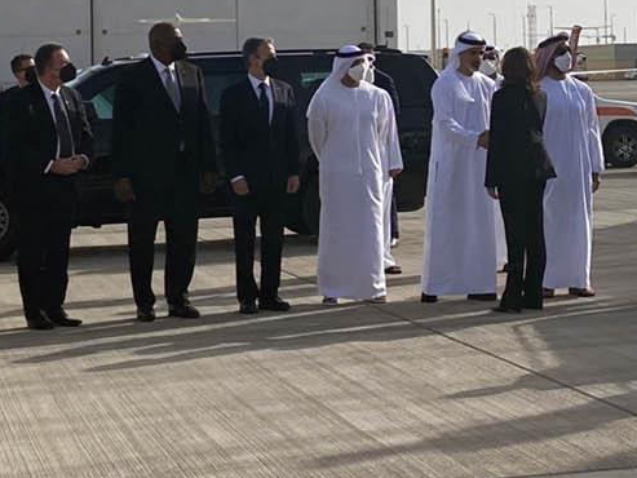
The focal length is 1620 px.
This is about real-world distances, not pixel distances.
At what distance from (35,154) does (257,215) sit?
6.07ft

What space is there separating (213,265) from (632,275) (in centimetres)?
390

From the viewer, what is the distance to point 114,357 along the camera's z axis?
31.4 ft

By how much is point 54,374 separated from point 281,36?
4522 centimetres

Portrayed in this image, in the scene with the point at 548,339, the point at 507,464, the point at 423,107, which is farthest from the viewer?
the point at 423,107

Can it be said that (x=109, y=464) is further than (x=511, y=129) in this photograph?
No

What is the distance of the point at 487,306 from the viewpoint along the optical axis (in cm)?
1143

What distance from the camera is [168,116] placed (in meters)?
10.9

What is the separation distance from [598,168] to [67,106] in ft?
14.1

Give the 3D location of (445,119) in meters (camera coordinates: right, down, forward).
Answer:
(0.93, -0.87, 11.82)

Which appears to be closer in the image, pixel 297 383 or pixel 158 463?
pixel 158 463

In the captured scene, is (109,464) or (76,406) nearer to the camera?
(109,464)

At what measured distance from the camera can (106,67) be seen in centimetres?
1574

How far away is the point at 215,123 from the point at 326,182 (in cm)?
418

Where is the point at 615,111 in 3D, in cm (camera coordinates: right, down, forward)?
(476, -203, 2571)

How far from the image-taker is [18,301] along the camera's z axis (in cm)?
1231

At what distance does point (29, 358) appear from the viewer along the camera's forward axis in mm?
9645

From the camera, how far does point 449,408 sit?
7.69 m

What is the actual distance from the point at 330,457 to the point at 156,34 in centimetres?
475

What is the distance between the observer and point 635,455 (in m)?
6.59

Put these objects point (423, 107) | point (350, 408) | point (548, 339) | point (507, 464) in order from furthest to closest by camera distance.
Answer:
point (423, 107) > point (548, 339) > point (350, 408) > point (507, 464)

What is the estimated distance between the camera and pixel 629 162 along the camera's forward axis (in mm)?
26204

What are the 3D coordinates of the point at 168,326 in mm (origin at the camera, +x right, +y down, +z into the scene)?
(-974, 565, 10817)
